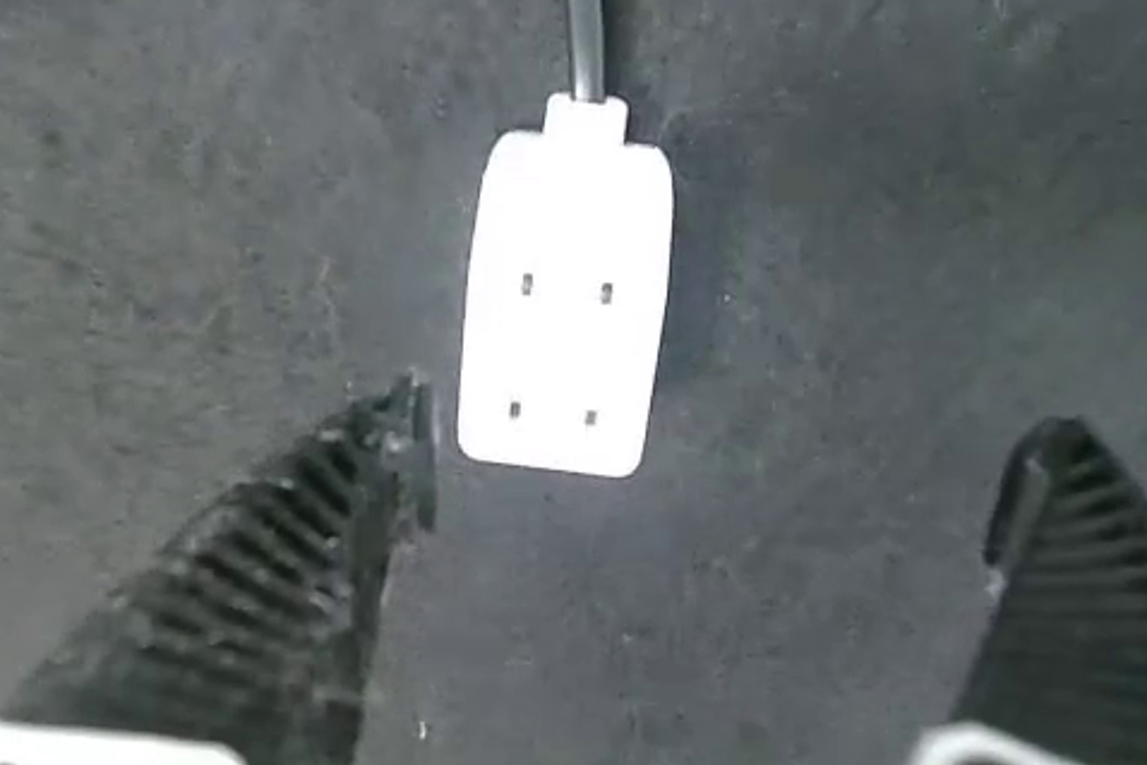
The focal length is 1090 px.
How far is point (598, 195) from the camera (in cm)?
15.8
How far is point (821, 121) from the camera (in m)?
0.168
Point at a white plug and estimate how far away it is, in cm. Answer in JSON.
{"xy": [574, 209], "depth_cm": 15.9}
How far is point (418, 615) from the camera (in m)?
0.220
